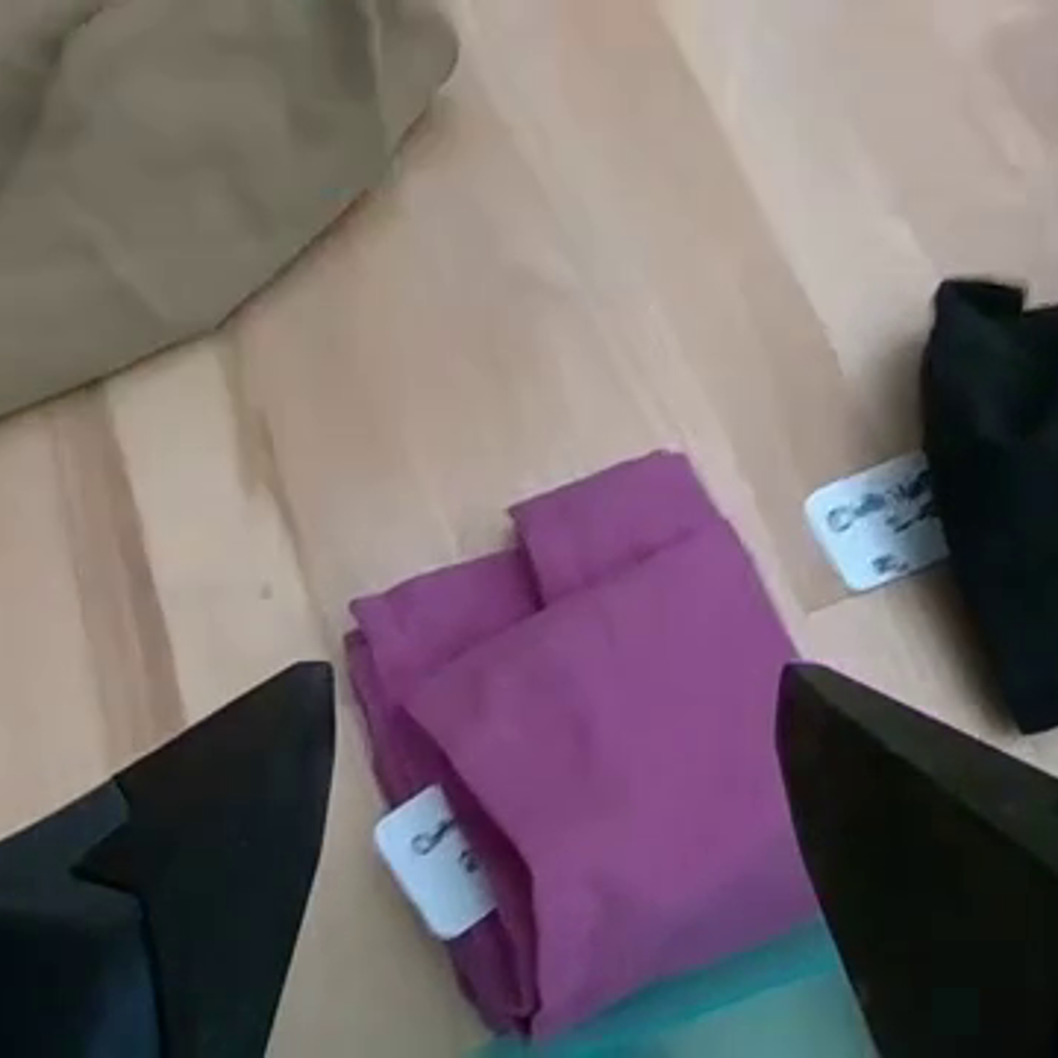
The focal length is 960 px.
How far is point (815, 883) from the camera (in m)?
0.10
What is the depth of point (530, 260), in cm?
33.0
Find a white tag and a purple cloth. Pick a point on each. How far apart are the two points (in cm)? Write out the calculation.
White tag: at (424, 850), depth: about 24.6 cm
Purple cloth: at (568, 662), depth: about 24.6 cm
Offset across the image: about 6.1 cm
Depth offset = 24.6 - 24.6 = 0.0 cm
Total distance = sqrt(offset across the image^2 + depth offset^2) = sqrt(6.1^2 + 0.0^2) = 6.1 cm
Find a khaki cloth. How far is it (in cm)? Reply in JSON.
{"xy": [60, 166], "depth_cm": 30.1}
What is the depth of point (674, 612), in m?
0.26
